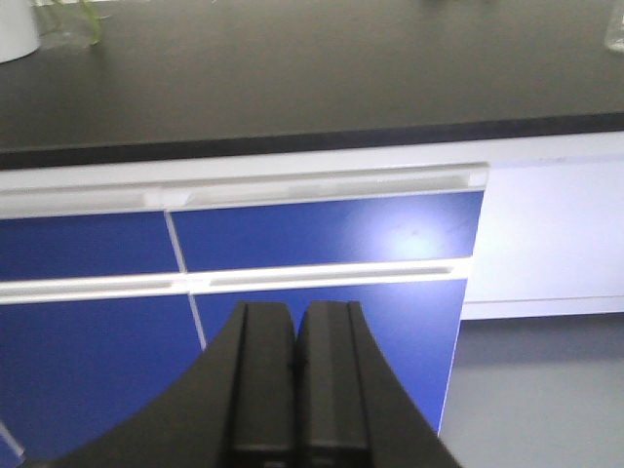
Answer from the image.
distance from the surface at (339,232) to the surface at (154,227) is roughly 221 mm
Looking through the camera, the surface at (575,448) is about 1148 mm away.
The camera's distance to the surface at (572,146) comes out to 496 mm.
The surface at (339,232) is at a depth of 572 mm.
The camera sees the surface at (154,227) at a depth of 575 mm.
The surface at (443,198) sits 548 mm from the camera.
